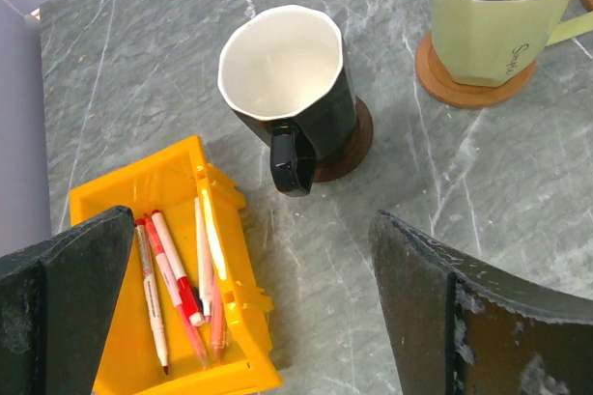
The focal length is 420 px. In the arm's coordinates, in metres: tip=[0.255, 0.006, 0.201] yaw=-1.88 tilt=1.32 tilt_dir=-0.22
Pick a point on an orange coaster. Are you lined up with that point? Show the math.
Orange coaster: pixel (464, 96)
Spot straight below the gripper: (341, 286)
Gap right in the picture ≈ 0.108 m
Gap up in the picture ≈ 0.142 m
Picture right, in the arm's axes = (cos(yaw), sin(yaw)) = (cos(-1.88), sin(-1.88)) = (-0.304, -0.953)
Picture up, in the arm's axes = (-sin(yaw), cos(yaw)) = (0.953, -0.304)
Move = gap right × picture right + gap up × picture up = 0.108 × (-0.304, -0.953) + 0.142 × (0.953, -0.304) = (0.102, -0.146) m
New position = tip + move = (0.255, 0.006) + (0.102, -0.146) = (0.357, -0.140) m
Distance to move = √(0.102² + (-0.146)²) = 0.178 m
Lined up (within 0.02 m)? 0.178 ≥ 0.02, so no
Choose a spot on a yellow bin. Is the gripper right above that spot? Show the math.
Yellow bin: pixel (174, 177)
Spot straight below the gripper: (341, 286)
Gap right in the picture ≈ -0.124 m
Gap up in the picture ≈ 0.084 m
Picture right, in the arm's axes = (cos(yaw), sin(yaw)) = (cos(-1.88), sin(-1.88)) = (-0.304, -0.953)
Picture up, in the arm's axes = (-sin(yaw), cos(yaw)) = (0.953, -0.304)
Move = gap right × picture right + gap up × picture up = -0.124 × (-0.304, -0.953) + 0.084 × (0.953, -0.304) = (0.118, 0.093) m
New position = tip + move = (0.255, 0.006) + (0.118, 0.093) = (0.373, 0.099) m
Distance to move = √(0.118² + 0.093²) = 0.150 m
Lined up (within 0.02 m)? 0.150 ≥ 0.02, so no
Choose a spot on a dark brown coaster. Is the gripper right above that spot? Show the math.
Dark brown coaster: pixel (342, 162)
Spot straight below the gripper: (341, 286)
Gap right in the picture ≈ 0.008 m
Gap up in the picture ≈ 0.098 m
Picture right, in the arm's axes = (cos(yaw), sin(yaw)) = (cos(-1.88), sin(-1.88)) = (-0.304, -0.953)
Picture up, in the arm's axes = (-sin(yaw), cos(yaw)) = (0.953, -0.304)
Move = gap right × picture right + gap up × picture up = 0.008 × (-0.304, -0.953) + 0.098 × (0.953, -0.304) = (0.091, -0.037) m
New position = tip + move = (0.255, 0.006) + (0.091, -0.037) = (0.346, -0.031) m
Distance to move = √(0.091² + (-0.037)²) = 0.098 m
Lined up (within 0.02 m)? 0.098 ≥ 0.02, so no
